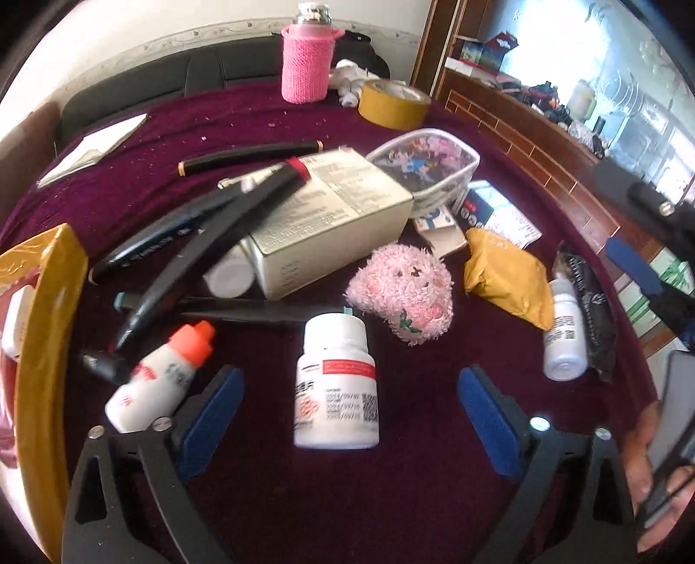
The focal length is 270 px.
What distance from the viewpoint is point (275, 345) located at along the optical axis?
137mm

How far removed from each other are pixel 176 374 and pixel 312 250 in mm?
94

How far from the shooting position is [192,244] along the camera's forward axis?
0.365 ft

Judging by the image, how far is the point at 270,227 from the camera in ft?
0.421

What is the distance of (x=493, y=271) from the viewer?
0.161 meters

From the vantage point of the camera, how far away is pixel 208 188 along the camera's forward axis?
0.202m

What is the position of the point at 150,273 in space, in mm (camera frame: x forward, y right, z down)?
(148, -136, -15)

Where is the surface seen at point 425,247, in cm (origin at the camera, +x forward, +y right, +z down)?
(19.2, 5.7, -3.5)

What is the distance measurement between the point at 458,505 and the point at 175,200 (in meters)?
0.301

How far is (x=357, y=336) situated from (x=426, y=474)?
82 millimetres

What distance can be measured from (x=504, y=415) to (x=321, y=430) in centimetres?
6.3

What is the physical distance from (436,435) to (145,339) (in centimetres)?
17.0

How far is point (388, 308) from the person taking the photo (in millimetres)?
138

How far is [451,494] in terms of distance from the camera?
0.103 metres

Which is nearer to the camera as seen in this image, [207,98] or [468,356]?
[468,356]

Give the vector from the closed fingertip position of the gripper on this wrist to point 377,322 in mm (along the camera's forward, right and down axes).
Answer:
(23, 17, -19)

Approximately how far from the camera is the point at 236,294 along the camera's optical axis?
0.139 m

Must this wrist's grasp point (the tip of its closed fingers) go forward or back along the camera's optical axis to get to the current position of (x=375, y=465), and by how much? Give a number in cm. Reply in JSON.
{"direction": "back", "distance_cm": 2.0}

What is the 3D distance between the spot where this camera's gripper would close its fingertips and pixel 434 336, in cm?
5.0

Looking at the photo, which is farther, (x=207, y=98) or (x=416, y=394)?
(x=207, y=98)

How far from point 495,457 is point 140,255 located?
20.2cm

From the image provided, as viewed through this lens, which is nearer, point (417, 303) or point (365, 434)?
point (365, 434)

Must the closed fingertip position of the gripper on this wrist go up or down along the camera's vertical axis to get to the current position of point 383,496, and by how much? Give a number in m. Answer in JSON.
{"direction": "down", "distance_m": 0.063}

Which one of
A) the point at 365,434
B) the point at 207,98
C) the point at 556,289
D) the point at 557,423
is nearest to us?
the point at 365,434

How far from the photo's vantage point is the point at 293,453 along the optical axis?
10.9 centimetres

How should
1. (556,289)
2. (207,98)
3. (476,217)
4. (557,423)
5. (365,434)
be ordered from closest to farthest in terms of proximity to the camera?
(365,434) → (557,423) → (556,289) → (476,217) → (207,98)

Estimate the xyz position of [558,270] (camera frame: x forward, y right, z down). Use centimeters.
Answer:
(18.1, 18.4, -2.1)
